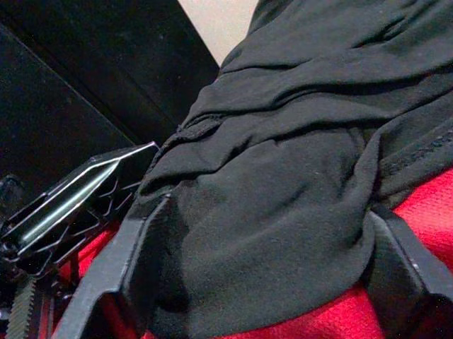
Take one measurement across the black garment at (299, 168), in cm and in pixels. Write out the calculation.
True span ≈ 10.9 cm
Opposite edges: (151, 168), (444, 168)
Apparent span = 444 - 151 = 293 px
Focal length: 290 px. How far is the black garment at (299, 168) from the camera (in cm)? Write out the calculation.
Depth = focal length × true span / apparent span = 290 × 10.9 / 293 = 10.8 cm
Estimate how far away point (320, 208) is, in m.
0.09
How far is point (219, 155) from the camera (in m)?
0.12
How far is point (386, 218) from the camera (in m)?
0.08
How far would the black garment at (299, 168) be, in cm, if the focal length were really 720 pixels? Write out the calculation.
Depth = focal length × true span / apparent span = 720 × 10.9 / 293 = 26.8 cm
